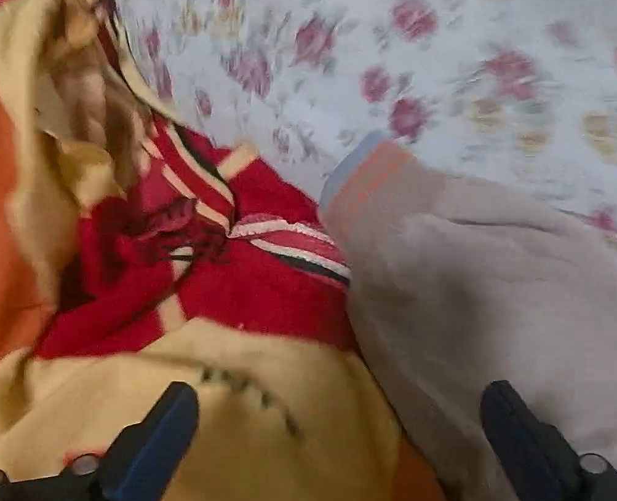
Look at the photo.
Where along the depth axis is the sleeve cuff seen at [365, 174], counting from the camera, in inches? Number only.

7.3

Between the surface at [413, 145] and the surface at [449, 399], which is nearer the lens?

surface at [449, 399]

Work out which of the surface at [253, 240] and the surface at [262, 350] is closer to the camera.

surface at [262, 350]

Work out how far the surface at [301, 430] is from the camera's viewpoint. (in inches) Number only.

5.3

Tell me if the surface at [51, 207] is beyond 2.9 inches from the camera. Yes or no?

yes

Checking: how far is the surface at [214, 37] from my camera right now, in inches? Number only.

8.3

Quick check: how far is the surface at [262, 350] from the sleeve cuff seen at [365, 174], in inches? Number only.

3.9

